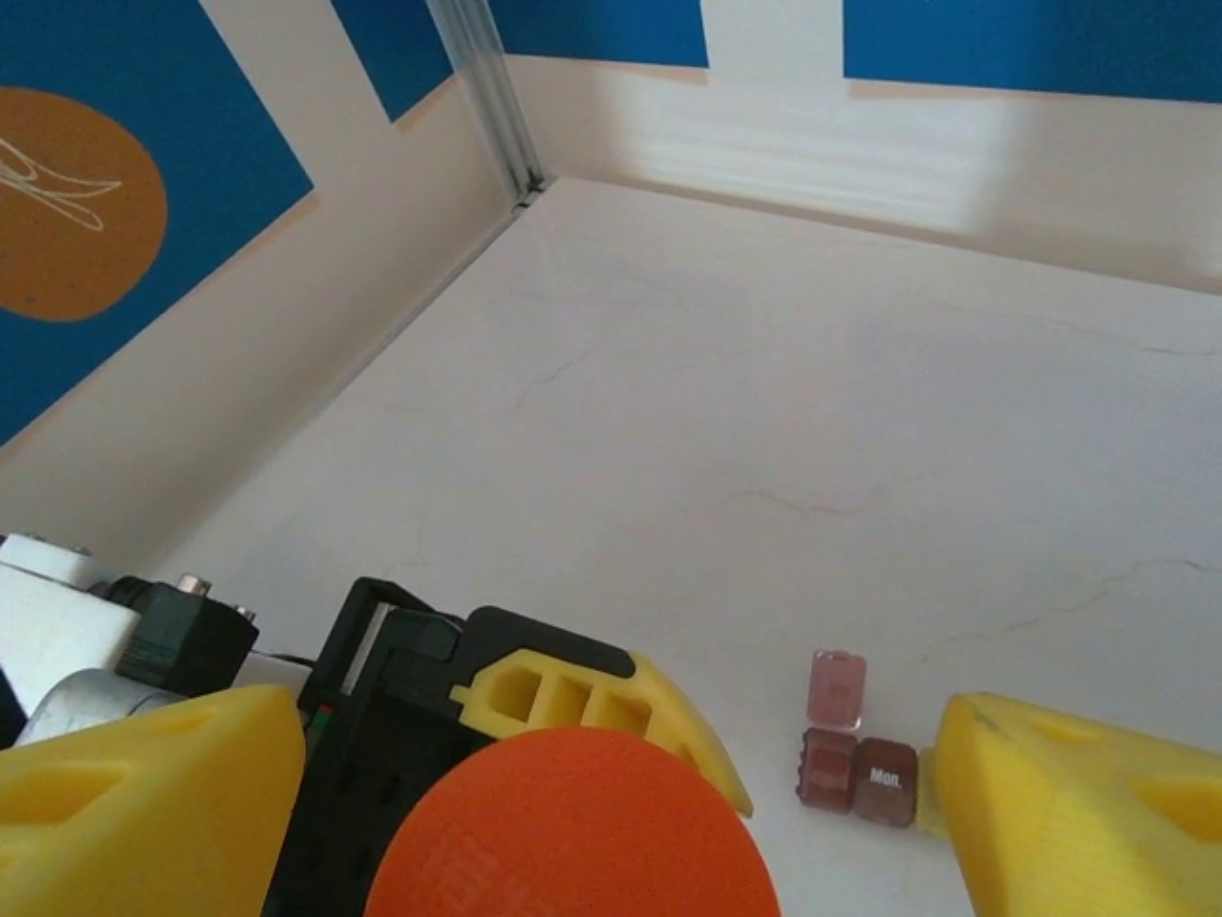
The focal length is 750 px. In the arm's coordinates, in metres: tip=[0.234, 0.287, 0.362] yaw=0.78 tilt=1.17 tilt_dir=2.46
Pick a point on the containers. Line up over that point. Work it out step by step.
Containers: at (856, 772)
Where the gripper would land: (621, 732)
Gap right in the image ≈ 0.048 m
Gap up in the image ≈ 0.088 m, after correcting for the viewing angle (in raw pixels, the point is below the landing spot)
Image right, in the arm's axes = (cos(yaw), sin(yaw)) = (cos(0.78), sin(0.78)) = (0.711, 0.703)
Image up, in the arm's axes = (-sin(yaw), cos(yaw)) = (-0.703, 0.711)
Move = gap right × image right + gap up × image up = 0.048 × (0.711, 0.703) + 0.088 × (-0.703, 0.711) = (-0.028, 0.096) m
Goal = tip + move = (0.234, 0.287) + (-0.028, 0.096) = (0.206, 0.383) m
Length of the move = √((-0.028)² + 0.096²) = 0.100 m
Already lined up (within 0.02 m)? 0.100 ≥ 0.02, so no
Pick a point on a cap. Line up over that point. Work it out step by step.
Cap: at (573, 831)
Where the gripper would land: (621, 732)
Gap right in the image ≈ -0.006 m
Gap up in the image ≈ -0.011 m
Image right, in the arm's axes = (cos(yaw), sin(yaw)) = (cos(0.78), sin(0.78)) = (0.711, 0.703)
Image up, in the arm's axes = (-sin(yaw), cos(yaw)) = (-0.703, 0.711)
Move = gap right × image right + gap up × image up = -0.006 × (0.711, 0.703) + (-0.011) × (-0.703, 0.711) = (0.003, -0.012) m
Goal = tip + move = (0.234, 0.287) + (0.003, -0.012) = (0.237, 0.275) m
Length of the move = √(0.003² + (-0.012)²) = 0.012 m
Already lined up (within 0.02 m)? 0.012 < 0.02, so yes
